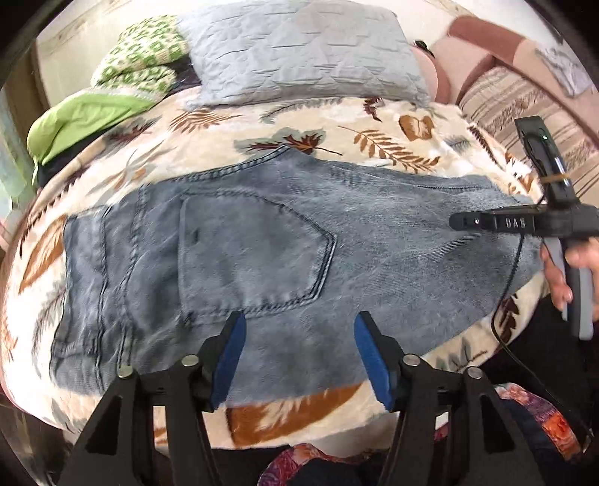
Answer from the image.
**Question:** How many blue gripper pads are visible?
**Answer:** There are two blue gripper pads.

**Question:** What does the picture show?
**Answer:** A grey denim garment lies spread on a leaf-patterned cover, with black gripper jaws in the foreground and a hand holding a black and grey device at the right.

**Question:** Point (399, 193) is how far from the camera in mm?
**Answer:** 243 millimeters

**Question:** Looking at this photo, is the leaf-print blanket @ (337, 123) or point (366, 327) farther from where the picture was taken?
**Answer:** the leaf-print blanket @ (337, 123)

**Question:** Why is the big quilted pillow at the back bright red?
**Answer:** The quilted pillow is actually light grey, not red.

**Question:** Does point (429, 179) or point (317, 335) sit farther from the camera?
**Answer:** point (429, 179)

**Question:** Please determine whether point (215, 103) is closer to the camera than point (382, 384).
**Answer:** no

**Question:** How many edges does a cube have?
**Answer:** Twelve edges

